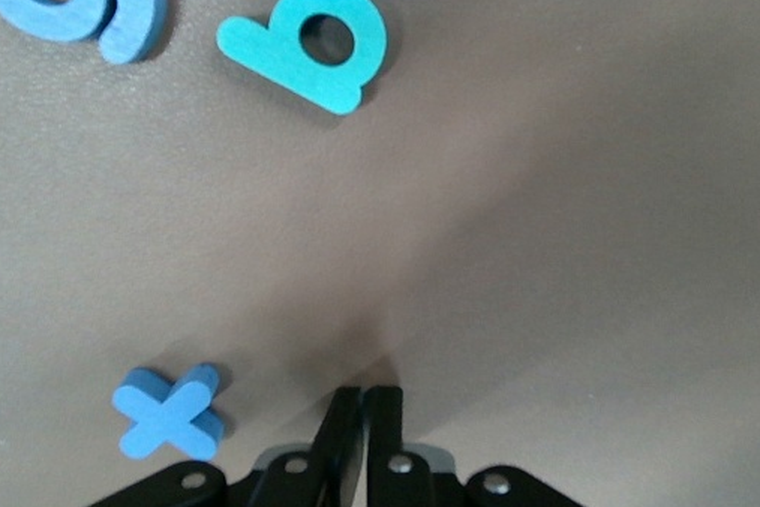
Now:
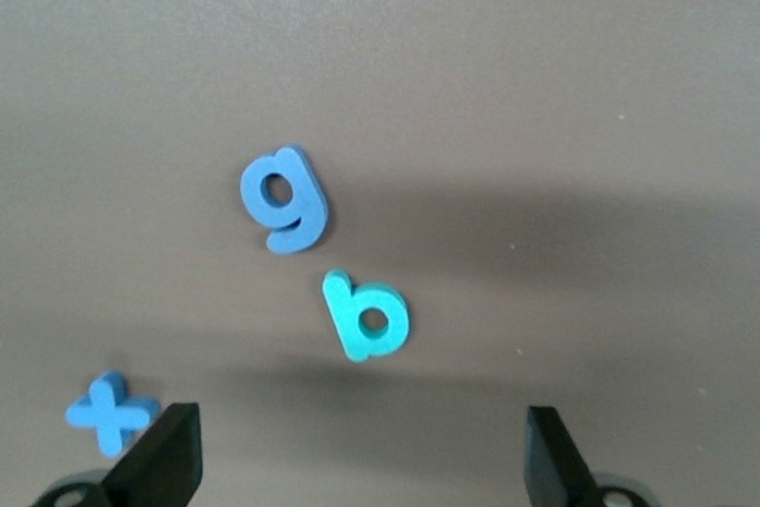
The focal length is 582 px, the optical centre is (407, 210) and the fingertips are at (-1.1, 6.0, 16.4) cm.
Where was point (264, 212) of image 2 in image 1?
[60, 20]
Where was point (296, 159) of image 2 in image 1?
out of view
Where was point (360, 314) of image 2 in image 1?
[301, 42]
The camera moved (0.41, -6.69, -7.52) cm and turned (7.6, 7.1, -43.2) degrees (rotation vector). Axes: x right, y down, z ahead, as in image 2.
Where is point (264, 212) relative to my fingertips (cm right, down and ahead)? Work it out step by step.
Same point in image 1: (60, 20)
Lens distortion: small
Corrected for the turn = (60, 20) rotated by (-7.6, -7.1, 43.2) degrees = (191, -122)
Parallax in y = -122 - 212 = -334 px
Pixels from centre = -122 - 210 = -332 px
Depth = (focal length * move down - pixels from centre * move ahead) / parallax = (582 * (-6.69) - (-332) * (-7.52)) / (-334) = (-3893.58 - 2496.64) / (-334) = -6390.22 / (-334) = 19.1 cm
Right of the camera = (x - centre x) * depth / focal length = (264 - 407) * 19.1 / 582 = -4.7 cm
Down from the camera = (y - centre y) * depth / focal length = (212 - 210) * 19.1 / 582 = 0.1 cm
From the fingertips = (right, down, depth) - fingertips = (-4.7, 0.1, 19.1) - (-1.1, 6.0, 16.4) = (-3.6, -5.9, 2.7) cm
Between the fingers? no
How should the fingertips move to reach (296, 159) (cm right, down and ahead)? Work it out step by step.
Same point in image 1: out of view, so can't triangulate
Estimated depth ≈ 18.6 cm
Right of the camera = (x - centre x) * depth / focal length = (296 - 407) * 18.6 / 582 = -3.5 cm
Down from the camera = (y - centre y) * depth / focal length = (159 - 210) * 18.6 / 582 = -1.6 cm
From the fingertips = (right, down, depth) - fingertips = (-3.5, -1.6, 18.6) - (-1.1, 6.0, 16.4) = (-2.4, -7.6, 2.2) cm
Between the fingers? no
